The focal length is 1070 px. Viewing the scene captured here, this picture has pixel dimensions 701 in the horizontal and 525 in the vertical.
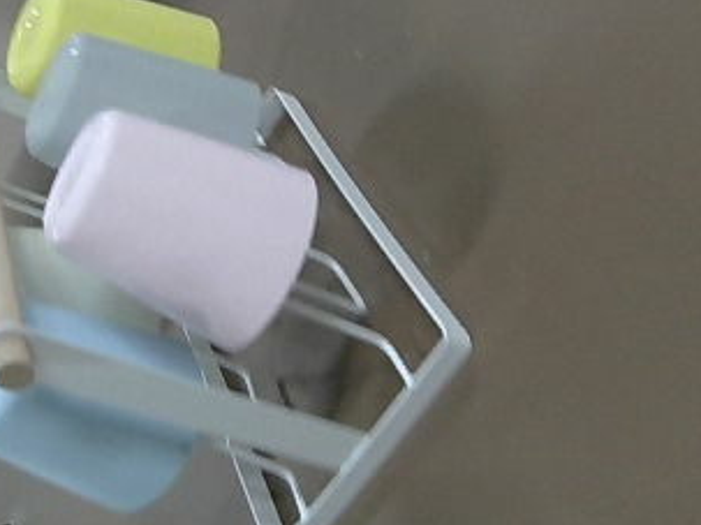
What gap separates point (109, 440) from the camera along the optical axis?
1.335ft

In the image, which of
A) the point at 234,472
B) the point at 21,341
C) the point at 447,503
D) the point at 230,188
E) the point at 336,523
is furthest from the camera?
the point at 234,472

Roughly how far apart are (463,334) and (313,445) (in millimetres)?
74

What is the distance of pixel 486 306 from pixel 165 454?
14.0 centimetres

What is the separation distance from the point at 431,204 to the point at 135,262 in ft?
0.499

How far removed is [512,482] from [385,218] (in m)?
0.149

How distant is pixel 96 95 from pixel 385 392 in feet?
0.569

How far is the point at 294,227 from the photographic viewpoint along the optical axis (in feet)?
1.262

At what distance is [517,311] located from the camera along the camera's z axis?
1.369 ft

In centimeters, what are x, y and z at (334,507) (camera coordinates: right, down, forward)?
(-0.7, 10.2, 45.3)

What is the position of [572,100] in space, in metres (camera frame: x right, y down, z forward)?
(0.086, -0.064, 0.428)

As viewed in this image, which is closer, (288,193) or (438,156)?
(288,193)

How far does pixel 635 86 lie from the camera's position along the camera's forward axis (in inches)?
16.00

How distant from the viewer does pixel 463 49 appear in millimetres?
491

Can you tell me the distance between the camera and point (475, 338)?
43.0 cm

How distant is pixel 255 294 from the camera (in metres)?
0.384

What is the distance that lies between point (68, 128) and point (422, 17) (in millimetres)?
193

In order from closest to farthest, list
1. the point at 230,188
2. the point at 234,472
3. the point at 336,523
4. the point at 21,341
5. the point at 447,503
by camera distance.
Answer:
the point at 21,341 < the point at 230,188 < the point at 447,503 < the point at 336,523 < the point at 234,472

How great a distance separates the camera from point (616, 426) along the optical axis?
368 millimetres

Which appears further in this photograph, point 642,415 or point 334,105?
point 334,105

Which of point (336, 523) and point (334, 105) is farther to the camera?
point (334, 105)

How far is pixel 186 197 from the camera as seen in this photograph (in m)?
0.371

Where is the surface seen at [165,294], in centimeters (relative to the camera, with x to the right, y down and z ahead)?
(-6.7, 1.2, 38.3)
